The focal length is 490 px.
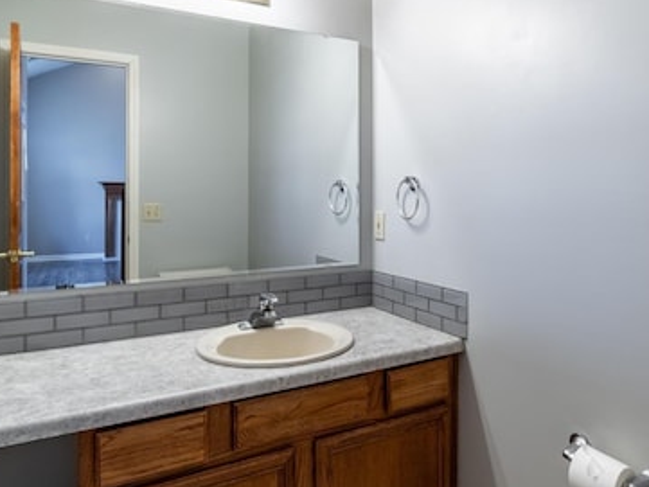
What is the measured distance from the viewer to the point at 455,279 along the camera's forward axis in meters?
1.75

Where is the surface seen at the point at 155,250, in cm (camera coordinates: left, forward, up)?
(62, 194, -2)

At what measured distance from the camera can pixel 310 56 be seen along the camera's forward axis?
6.87 feet

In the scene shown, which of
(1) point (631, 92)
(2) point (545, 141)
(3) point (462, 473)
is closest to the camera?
(1) point (631, 92)

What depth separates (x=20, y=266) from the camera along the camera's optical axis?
1763mm

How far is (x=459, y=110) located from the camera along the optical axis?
166cm

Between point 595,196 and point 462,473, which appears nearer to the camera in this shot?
point 595,196

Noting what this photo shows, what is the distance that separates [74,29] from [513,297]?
174 cm

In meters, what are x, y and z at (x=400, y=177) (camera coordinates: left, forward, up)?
(-0.32, 2.02, 0.28)

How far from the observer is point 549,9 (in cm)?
130

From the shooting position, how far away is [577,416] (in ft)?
4.38

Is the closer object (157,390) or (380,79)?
(157,390)

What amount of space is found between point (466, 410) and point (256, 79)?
1.52 meters

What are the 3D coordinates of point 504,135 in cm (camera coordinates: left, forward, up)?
(-58, 149, 35)

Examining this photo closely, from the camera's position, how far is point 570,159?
1288 mm

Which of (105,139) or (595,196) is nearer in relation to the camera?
(595,196)

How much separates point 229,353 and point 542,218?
1.16 meters

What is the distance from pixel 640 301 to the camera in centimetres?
115

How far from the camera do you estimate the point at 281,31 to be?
2.01m

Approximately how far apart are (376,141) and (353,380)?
1.07 meters

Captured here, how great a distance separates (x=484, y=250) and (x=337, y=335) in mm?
605

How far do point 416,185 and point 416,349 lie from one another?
0.63 metres

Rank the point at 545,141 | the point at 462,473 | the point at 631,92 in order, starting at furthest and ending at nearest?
the point at 462,473 → the point at 545,141 → the point at 631,92
